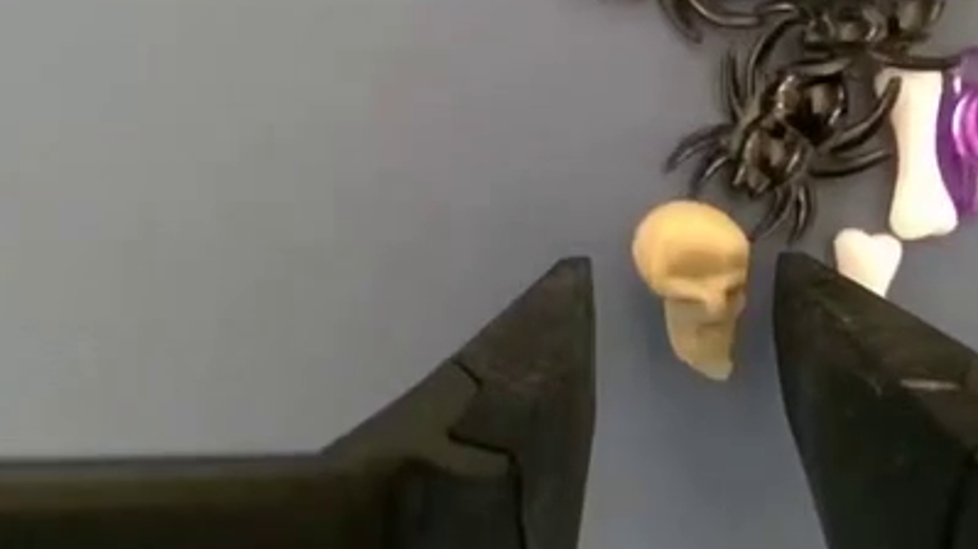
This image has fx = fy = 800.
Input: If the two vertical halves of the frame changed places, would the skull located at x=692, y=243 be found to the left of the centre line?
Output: yes
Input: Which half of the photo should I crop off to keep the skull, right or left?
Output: left
